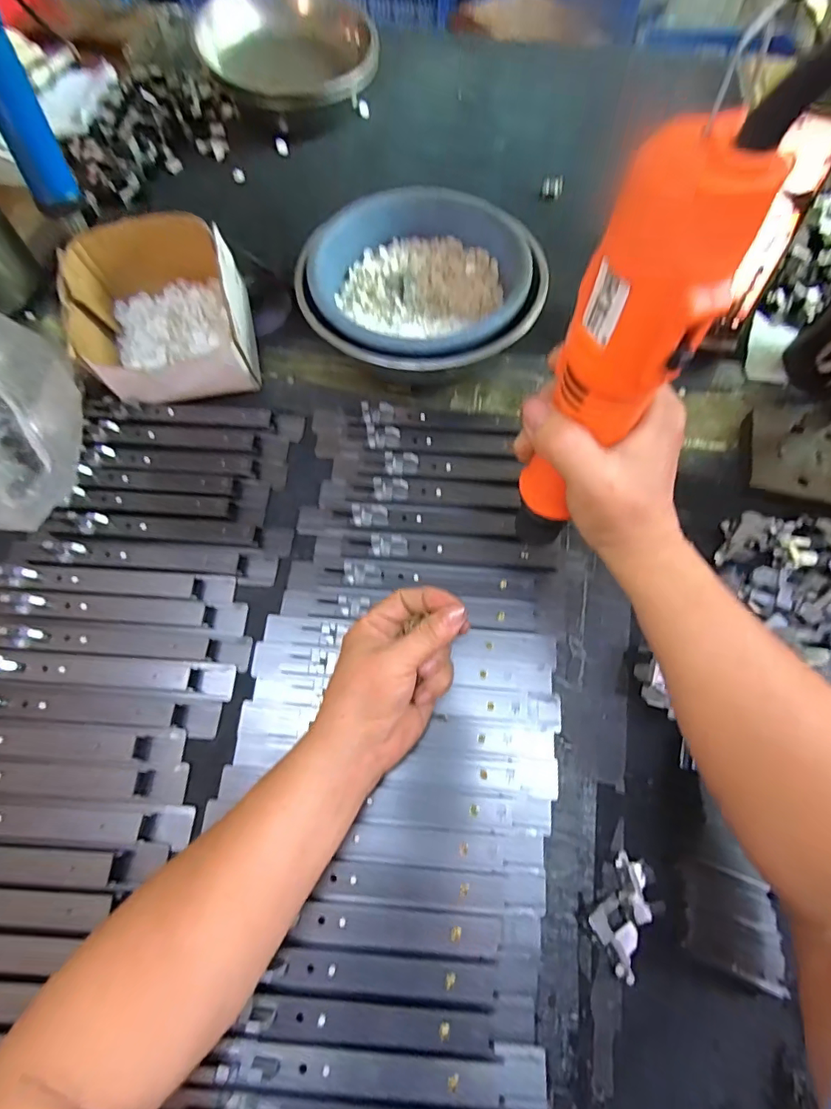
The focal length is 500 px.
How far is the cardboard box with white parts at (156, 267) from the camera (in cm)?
44.9
